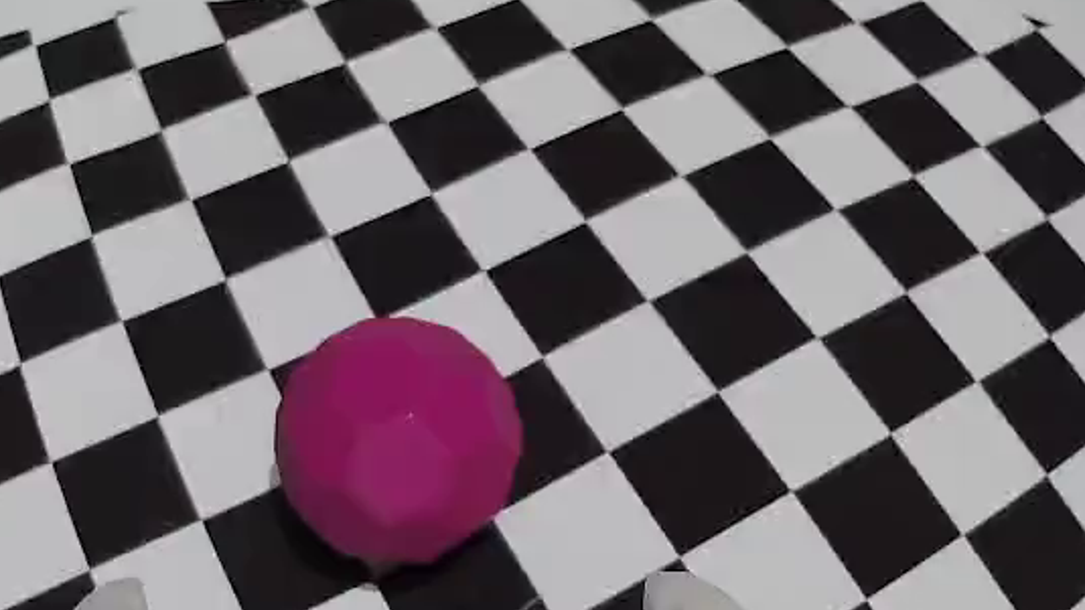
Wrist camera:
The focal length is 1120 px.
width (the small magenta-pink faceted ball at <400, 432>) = 3.2cm
